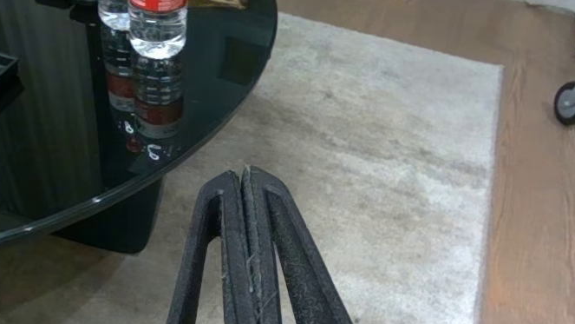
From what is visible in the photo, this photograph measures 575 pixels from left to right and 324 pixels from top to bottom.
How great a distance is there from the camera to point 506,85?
1.562 m

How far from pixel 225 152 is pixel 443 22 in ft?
2.962

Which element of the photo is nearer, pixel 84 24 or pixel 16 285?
pixel 84 24

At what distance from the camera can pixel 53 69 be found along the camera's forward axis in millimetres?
605

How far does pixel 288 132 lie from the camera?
128.4 centimetres

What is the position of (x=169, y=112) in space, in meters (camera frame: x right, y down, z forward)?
(-0.124, -0.051, 0.571)

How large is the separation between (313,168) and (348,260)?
0.786 feet

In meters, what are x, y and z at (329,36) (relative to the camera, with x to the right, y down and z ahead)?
(0.105, -0.346, 1.615)

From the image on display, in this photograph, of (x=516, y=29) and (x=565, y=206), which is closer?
(x=565, y=206)

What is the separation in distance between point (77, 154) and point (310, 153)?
769 mm

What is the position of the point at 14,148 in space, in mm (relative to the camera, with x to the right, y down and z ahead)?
(-263, -15, 504)

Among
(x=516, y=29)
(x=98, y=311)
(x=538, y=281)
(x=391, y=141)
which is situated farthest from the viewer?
(x=516, y=29)

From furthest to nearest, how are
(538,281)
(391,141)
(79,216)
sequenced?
(391,141) > (538,281) > (79,216)

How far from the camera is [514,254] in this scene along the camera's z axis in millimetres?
1132

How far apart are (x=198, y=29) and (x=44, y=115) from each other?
0.777 ft

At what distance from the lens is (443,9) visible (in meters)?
1.837

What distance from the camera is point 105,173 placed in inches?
19.50

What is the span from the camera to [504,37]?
5.742 ft

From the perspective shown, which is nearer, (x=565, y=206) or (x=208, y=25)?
(x=208, y=25)

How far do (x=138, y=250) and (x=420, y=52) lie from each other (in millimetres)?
1004

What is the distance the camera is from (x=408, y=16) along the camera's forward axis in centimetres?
177.2

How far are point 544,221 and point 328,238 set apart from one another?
46.0 centimetres

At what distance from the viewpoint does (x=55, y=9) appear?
70.3 cm
